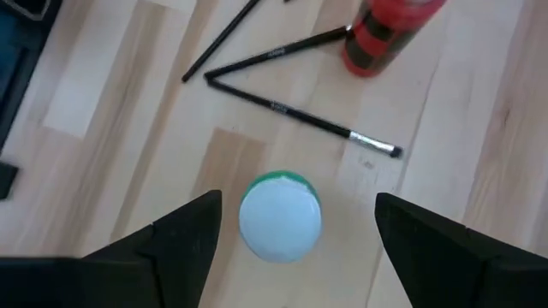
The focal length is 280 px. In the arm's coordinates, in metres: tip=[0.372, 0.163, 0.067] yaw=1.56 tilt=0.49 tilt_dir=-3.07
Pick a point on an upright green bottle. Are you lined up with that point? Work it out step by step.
Upright green bottle: at (280, 214)
Going straight down, the gripper lands at: (301, 202)
Offset right in the image ≈ -0.008 m
Offset up in the image ≈ -0.003 m
Image right, in the arm's axes = (cos(yaw), sin(yaw)) = (cos(1.56), sin(1.56)) = (0.011, 1.000)
Image up, in the arm's axes = (-sin(yaw), cos(yaw)) = (-1.000, 0.011)
Move = offset right * image right + offset up * image up = -0.008 * (0.011, 1.000) + (-0.003) * (-1.000, 0.011) = (0.003, -0.008) m
Target = tip + move = (0.372, 0.163) + (0.003, -0.008) = (0.375, 0.155) m
Length of the move = sqrt(0.003^2 + (-0.008)^2) = 0.009 m
Lined up (within 0.02 m)? 0.009 < 0.02, so yes
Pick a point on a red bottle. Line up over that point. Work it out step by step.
Red bottle: at (385, 34)
Going straight down, the gripper lands at: (301, 202)
Offset right in the image ≈ 0.045 m
Offset up in the image ≈ 0.083 m
Image right, in the arm's axes = (cos(yaw), sin(yaw)) = (cos(1.56), sin(1.56)) = (0.011, 1.000)
Image up, in the arm's axes = (-sin(yaw), cos(yaw)) = (-1.000, 0.011)
Move = offset right * image right + offset up * image up = 0.045 * (0.011, 1.000) + 0.083 * (-1.000, 0.011) = (-0.083, 0.046) m
Target = tip + move = (0.372, 0.163) + (-0.083, 0.046) = (0.289, 0.209) m
Length of the move = sqrt((-0.083)^2 + 0.046^2) = 0.095 m
Already lined up (within 0.02 m)? 0.095 >= 0.02, so no
